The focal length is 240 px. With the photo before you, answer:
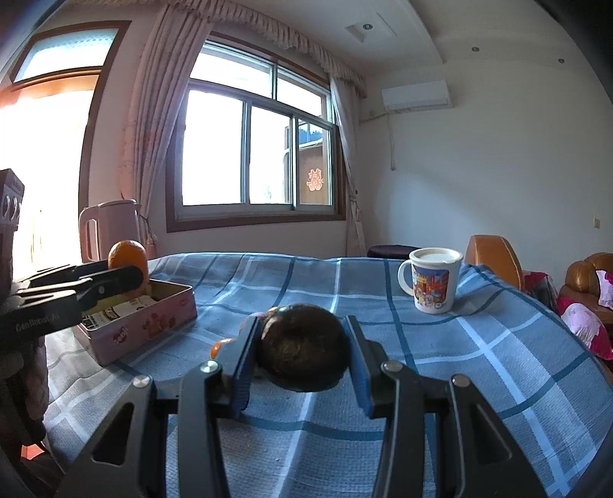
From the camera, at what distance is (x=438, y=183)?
2.04 m

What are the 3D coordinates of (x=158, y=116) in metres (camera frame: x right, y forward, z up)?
(-0.771, 0.931, 0.798)

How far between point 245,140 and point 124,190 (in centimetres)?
98.9

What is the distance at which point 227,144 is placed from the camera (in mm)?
1526

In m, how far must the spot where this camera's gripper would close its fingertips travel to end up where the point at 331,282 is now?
0.35

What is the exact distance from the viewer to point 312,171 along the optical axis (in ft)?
7.51

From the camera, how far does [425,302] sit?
353mm

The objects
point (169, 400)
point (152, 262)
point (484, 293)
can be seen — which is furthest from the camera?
point (152, 262)

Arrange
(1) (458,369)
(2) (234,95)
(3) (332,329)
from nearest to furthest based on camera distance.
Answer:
(3) (332,329)
(1) (458,369)
(2) (234,95)

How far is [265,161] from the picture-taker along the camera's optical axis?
1.82 metres

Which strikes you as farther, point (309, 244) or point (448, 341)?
point (309, 244)

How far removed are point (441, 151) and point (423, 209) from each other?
681 mm

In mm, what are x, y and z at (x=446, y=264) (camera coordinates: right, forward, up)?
(229, 314, -4)

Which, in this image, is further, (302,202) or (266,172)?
(302,202)

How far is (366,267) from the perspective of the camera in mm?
481

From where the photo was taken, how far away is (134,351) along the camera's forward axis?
0.23 m

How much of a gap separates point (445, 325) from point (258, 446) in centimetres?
30.1

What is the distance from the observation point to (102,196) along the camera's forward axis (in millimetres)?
890

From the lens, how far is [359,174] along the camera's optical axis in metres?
2.56

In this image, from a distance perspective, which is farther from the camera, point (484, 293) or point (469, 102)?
point (469, 102)

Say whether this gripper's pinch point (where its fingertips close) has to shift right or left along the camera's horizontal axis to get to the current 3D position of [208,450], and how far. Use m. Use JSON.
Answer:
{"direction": "left", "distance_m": 0.024}

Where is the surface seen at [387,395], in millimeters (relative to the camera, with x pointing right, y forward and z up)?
(30, 66, -45)

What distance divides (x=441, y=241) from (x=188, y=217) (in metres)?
2.33

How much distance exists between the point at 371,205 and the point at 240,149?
5.516 feet

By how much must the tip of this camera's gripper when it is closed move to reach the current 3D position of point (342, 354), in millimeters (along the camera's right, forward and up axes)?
(18, -32, -5)

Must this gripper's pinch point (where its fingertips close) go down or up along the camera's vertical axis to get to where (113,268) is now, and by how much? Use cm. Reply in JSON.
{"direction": "up", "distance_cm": 3.2}

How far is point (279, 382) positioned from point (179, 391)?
4.7 cm
